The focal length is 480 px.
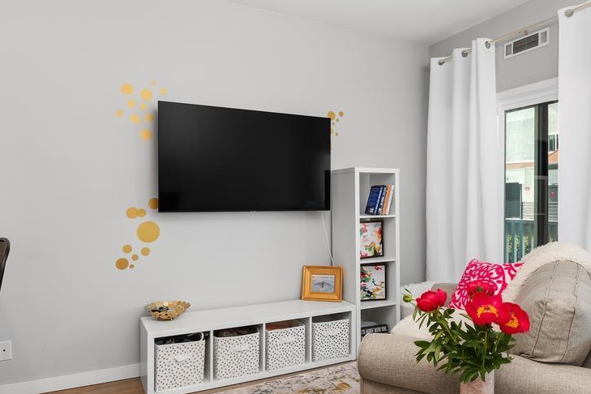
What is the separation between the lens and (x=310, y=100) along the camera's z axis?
12.6 feet

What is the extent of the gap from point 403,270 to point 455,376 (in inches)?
104

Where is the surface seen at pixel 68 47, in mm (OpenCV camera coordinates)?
(-1369, -902, 3145)

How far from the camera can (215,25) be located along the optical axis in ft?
11.6

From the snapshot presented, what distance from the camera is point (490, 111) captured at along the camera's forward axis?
3.59 m

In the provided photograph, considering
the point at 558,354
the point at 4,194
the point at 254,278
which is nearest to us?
the point at 558,354

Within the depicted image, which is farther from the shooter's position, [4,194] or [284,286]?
[284,286]

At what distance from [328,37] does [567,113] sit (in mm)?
1897

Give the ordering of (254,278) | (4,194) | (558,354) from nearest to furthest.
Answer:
(558,354)
(4,194)
(254,278)

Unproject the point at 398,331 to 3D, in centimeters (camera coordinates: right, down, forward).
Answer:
(54, 71, 243)

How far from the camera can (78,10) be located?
10.4ft

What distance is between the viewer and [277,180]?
11.7 ft

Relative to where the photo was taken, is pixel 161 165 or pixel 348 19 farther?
pixel 348 19

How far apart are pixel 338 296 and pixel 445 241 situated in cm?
106

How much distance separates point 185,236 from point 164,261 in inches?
8.5

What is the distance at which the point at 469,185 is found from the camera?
3672mm

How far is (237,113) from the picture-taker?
11.3ft

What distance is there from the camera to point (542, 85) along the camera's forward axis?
3285 millimetres

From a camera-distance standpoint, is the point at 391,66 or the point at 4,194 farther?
the point at 391,66

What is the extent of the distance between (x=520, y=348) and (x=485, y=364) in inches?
14.2

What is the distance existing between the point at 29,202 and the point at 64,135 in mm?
448

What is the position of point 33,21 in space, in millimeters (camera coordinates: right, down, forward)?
(-1530, -1026, 3073)

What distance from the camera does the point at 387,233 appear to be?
145 inches
